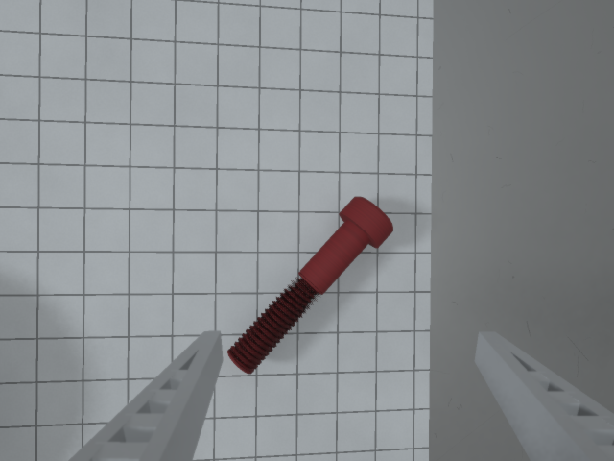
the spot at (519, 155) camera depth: 20.7 cm
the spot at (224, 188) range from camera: 19.0 cm
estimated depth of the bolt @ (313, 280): 17.4 cm
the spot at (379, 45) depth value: 19.8 cm
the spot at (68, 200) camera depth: 18.2 cm
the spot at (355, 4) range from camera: 19.7 cm
